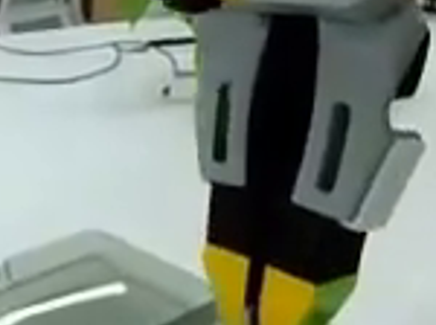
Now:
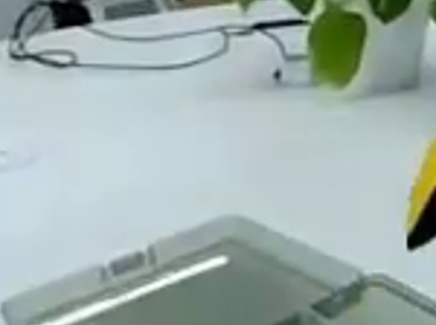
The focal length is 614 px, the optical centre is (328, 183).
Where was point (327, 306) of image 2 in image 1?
out of view
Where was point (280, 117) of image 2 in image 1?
[159, 134]
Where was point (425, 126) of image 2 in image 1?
hidden
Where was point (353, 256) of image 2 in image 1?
hidden
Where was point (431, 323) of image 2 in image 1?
out of view
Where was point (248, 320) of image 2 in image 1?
out of view
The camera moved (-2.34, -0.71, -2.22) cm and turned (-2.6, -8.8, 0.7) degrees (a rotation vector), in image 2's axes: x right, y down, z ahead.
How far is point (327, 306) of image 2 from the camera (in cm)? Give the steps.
Match in image 1: out of view, so can't triangulate
Depth ≈ 29.3 cm
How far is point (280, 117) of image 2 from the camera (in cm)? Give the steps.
Match in image 1: (159, 134)
Lens distortion: too large to triangulate
Depth ≈ 66.3 cm
